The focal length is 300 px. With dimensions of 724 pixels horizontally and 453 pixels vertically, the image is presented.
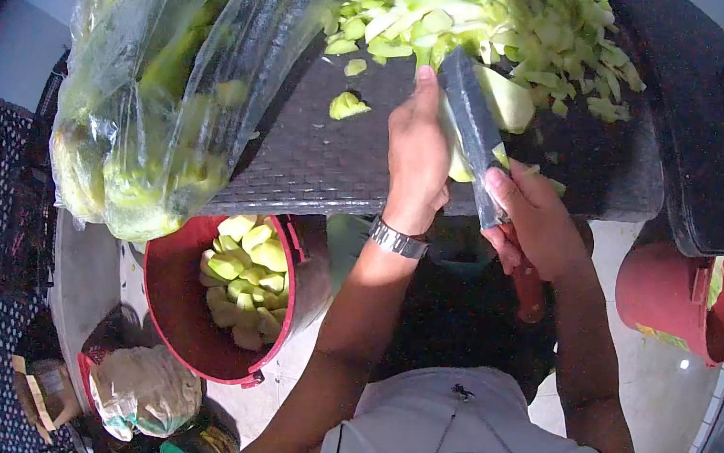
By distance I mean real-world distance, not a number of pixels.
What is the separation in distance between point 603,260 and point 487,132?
1.07m

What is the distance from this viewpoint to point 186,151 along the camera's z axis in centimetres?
25.2

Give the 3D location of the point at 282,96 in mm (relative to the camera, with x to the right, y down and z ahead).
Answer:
(-111, -174, 362)

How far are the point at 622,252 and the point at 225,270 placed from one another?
144.4 cm

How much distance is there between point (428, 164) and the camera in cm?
23.4

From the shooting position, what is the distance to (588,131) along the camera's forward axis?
0.938 feet

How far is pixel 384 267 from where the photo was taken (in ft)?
0.94

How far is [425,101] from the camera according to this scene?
0.23m

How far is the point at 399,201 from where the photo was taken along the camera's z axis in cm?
25.6

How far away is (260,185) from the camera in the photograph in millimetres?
358

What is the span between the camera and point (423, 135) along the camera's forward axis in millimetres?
230

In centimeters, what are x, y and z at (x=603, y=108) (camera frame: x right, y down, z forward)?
(32.7, -17.1, 28.1)

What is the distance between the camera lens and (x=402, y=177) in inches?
9.87

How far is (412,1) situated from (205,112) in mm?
280

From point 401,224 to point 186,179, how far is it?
0.22 m

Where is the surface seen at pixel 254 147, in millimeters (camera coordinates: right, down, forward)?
(-144, -105, 363)

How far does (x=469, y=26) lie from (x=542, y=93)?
0.13m

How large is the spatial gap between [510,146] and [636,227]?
1143 mm
